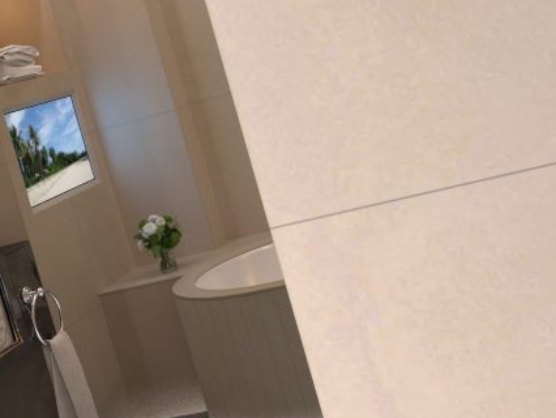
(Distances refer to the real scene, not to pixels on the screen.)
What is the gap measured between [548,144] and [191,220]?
3.97m

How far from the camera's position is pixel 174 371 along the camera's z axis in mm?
4534

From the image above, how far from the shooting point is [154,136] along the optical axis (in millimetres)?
4757

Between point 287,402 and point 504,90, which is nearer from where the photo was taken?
point 504,90

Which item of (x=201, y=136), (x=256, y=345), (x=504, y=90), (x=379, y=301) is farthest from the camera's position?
(x=201, y=136)

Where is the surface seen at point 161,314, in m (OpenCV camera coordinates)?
(-0.45, 0.40, 4.49)

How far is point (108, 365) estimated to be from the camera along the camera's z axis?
4.52m

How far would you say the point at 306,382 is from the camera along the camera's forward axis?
150 inches

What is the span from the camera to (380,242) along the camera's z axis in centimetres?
91

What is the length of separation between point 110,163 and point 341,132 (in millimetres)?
4010

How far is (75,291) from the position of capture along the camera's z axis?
14.4 ft

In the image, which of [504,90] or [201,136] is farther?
[201,136]

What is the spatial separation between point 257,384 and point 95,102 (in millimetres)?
1531

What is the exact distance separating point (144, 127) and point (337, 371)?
12.8 ft

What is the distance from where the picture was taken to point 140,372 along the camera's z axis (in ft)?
15.0

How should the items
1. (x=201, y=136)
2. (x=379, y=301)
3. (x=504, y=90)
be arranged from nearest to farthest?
(x=504, y=90)
(x=379, y=301)
(x=201, y=136)

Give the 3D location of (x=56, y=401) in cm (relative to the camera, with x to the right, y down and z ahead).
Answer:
(-75, 65, 400)

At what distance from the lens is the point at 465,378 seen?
916 millimetres

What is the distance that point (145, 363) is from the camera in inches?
180

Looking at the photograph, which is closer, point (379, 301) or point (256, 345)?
point (379, 301)

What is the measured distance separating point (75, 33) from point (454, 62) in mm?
4058

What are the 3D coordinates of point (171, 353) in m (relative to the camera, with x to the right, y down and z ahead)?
(-0.41, 0.55, 4.52)

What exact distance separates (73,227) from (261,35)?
3663 mm
